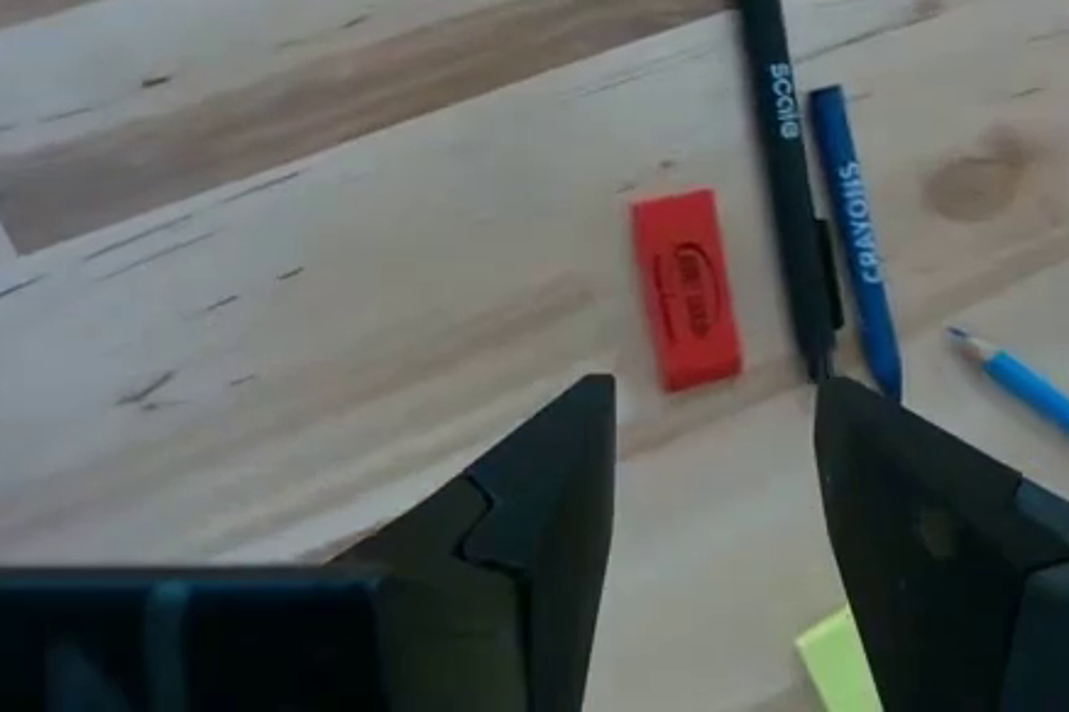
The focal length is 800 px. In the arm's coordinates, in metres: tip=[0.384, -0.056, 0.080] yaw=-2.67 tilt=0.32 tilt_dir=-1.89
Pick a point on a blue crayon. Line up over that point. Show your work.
Blue crayon: pixel (852, 241)
Spot straight below the gripper: (615, 312)
Gap right in the picture: about 0.061 m
Gap up in the picture: about 0.016 m
Picture right, in the arm's axes = (cos(yaw), sin(yaw)) = (cos(-2.67), sin(-2.67)) = (-0.891, -0.454)
Picture up, in the arm's axes = (-sin(yaw), cos(yaw)) = (0.454, -0.891)
Move = gap right * picture right + gap up * picture up = 0.061 * (-0.891, -0.454) + 0.016 * (0.454, -0.891) = (-0.047, -0.042) m
New position = tip + move = (0.384, -0.056) + (-0.047, -0.042) = (0.337, -0.098) m
Length of the move = sqrt((-0.047)^2 + (-0.042)^2) = 0.063 m
Lined up to begin with (within 0.02 m)? 0.063 >= 0.02, so no
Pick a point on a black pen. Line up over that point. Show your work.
Black pen: pixel (759, 77)
Spot straight below the gripper: (615, 312)
Gap right in the picture: about 0.036 m
Gap up in the picture: about 0.057 m
Picture right, in the arm's axes = (cos(yaw), sin(yaw)) = (cos(-2.67), sin(-2.67)) = (-0.891, -0.454)
Picture up, in the arm's axes = (-sin(yaw), cos(yaw)) = (0.454, -0.891)
Move = gap right * picture right + gap up * picture up = 0.036 * (-0.891, -0.454) + 0.057 * (0.454, -0.891) = (-0.006, -0.067) m
New position = tip + move = (0.384, -0.056) + (-0.006, -0.067) = (0.378, -0.123) m
Length of the move = sqrt((-0.006)^2 + (-0.067)^2) = 0.067 m
Lined up to begin with (within 0.02 m)? 0.067 >= 0.02, so no
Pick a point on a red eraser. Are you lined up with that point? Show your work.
Red eraser: pixel (688, 289)
Spot straight below the gripper: (615, 312)
Gap right in the picture: about 0.018 m
Gap up in the picture: about 0.005 m
Picture right, in the arm's axes = (cos(yaw), sin(yaw)) = (cos(-2.67), sin(-2.67)) = (-0.891, -0.454)
Picture up, in the arm's axes = (-sin(yaw), cos(yaw)) = (0.454, -0.891)
Move = gap right * picture right + gap up * picture up = 0.018 * (-0.891, -0.454) + 0.005 * (0.454, -0.891) = (-0.014, -0.013) m
New position = tip + move = (0.384, -0.056) + (-0.014, -0.013) = (0.370, -0.069) m
Length of the move = sqrt((-0.014)^2 + (-0.013)^2) = 0.019 m
Lined up (within 0.02 m)? 0.019 < 0.02, so yes
